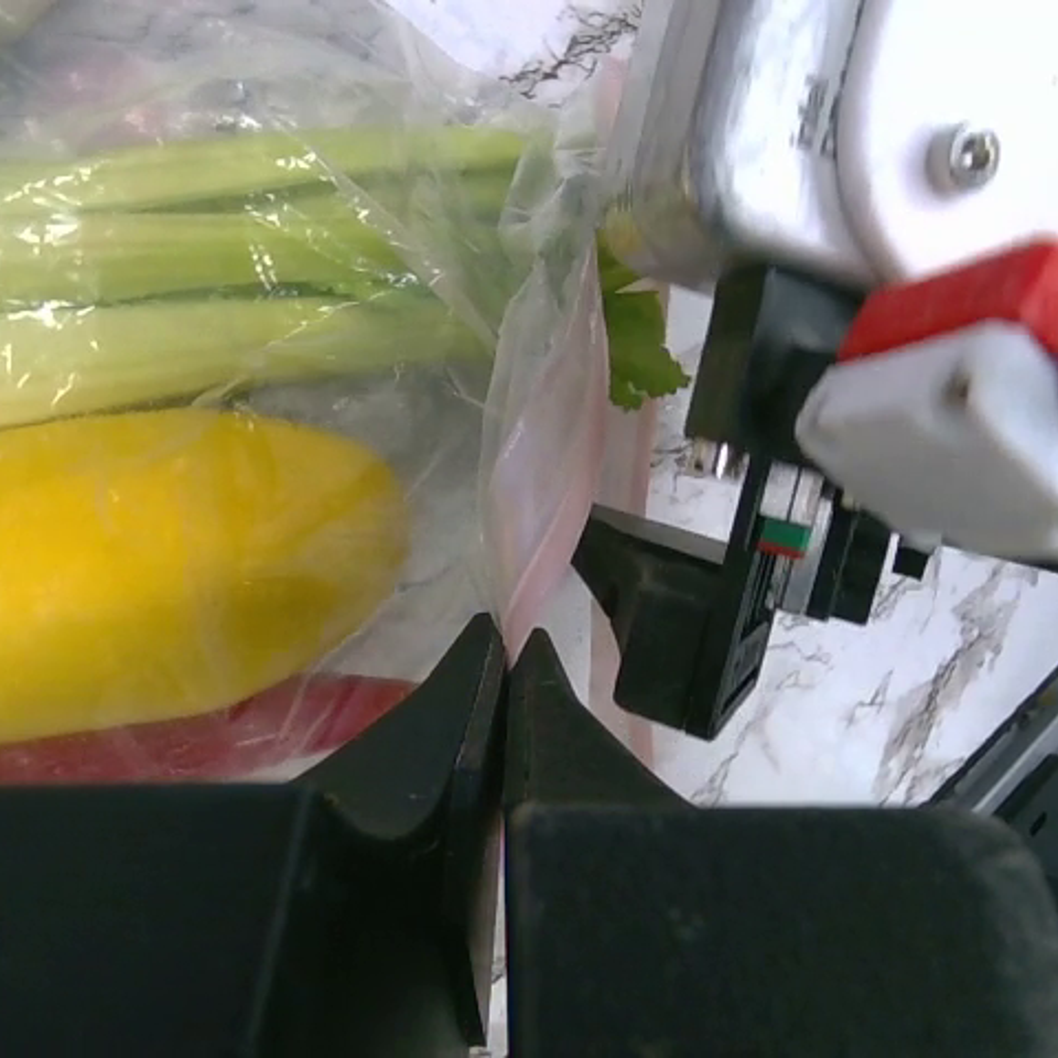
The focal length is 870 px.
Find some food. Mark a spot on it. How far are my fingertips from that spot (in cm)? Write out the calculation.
Where the fingertips would meet: at (504, 648), depth ≈ 14.9 cm
Food: at (106, 571), depth ≈ 17.2 cm
Forward = object depth - fingertip depth = 17.2 - 14.9 = 2.3 cm
Right of the fingertips ≈ -8.1 cm
Down from the fingertips ≈ -1.2 cm
Total distance = √(forward² + right² + down²) = √(2.3² + (-8.1)² + (-1.2)²) = 8.5 cm
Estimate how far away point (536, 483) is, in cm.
13.1
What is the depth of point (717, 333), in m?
0.082
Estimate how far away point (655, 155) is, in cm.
8.1
